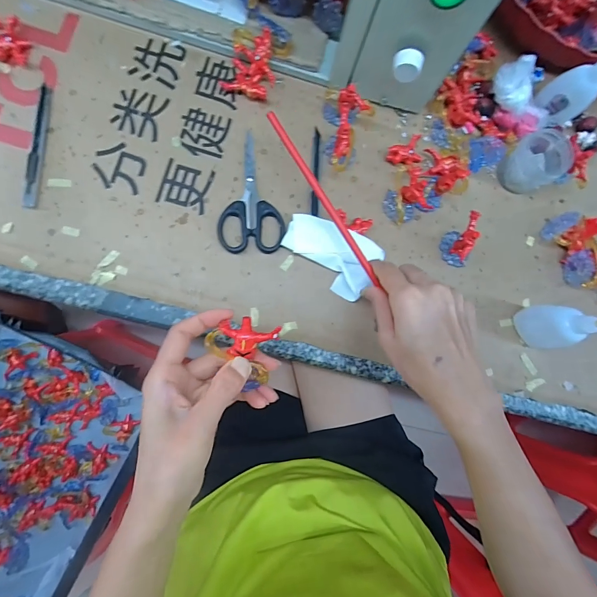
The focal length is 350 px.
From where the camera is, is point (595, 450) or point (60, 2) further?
point (595, 450)

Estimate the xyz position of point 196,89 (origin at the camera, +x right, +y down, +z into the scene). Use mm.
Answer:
(-108, -222, 366)

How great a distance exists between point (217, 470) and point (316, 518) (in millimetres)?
191

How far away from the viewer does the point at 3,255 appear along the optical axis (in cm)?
32.4

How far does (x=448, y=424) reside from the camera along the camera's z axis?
248 mm

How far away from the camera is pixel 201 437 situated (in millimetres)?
221

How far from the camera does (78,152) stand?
1.123ft

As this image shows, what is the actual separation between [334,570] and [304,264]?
0.268 metres

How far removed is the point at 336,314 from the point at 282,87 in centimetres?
25.4

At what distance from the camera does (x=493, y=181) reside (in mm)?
397

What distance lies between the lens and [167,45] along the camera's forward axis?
0.368 metres

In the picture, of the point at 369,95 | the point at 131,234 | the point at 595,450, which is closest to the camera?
the point at 131,234

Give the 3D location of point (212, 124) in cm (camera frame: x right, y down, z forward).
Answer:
(-9.0, -18.3, 36.3)

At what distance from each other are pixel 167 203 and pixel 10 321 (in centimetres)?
30.3

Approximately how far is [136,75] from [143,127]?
5.8cm

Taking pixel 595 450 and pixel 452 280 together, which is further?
pixel 595 450

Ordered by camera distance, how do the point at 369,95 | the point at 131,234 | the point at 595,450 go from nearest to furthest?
the point at 131,234 → the point at 369,95 → the point at 595,450

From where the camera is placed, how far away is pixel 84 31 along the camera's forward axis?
14.13 inches

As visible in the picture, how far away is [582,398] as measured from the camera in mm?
376

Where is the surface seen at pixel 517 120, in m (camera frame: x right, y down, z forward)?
(0.243, -0.197, 0.383)

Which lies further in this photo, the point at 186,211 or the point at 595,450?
the point at 595,450

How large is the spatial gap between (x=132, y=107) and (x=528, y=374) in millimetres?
499

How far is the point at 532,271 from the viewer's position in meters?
0.388
